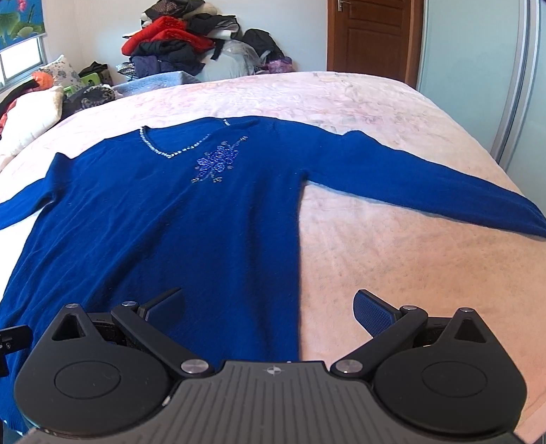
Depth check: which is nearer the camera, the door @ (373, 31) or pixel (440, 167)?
pixel (440, 167)

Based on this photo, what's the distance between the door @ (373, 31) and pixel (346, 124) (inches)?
86.9 in

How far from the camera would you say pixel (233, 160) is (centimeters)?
36.1 cm

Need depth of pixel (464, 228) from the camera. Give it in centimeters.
25.3 cm

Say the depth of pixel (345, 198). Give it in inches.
11.7 in

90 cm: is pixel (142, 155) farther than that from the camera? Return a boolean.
false

